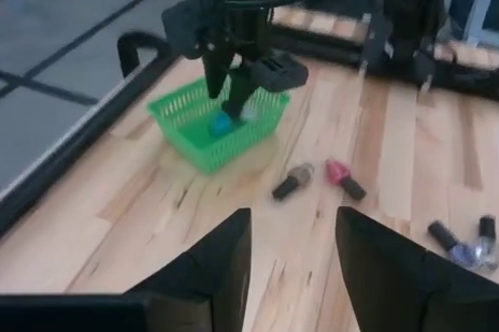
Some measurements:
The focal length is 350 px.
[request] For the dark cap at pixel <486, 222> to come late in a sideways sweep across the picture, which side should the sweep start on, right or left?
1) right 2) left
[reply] 2
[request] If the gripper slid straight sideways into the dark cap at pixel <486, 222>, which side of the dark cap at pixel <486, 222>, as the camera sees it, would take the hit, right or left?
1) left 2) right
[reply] 1
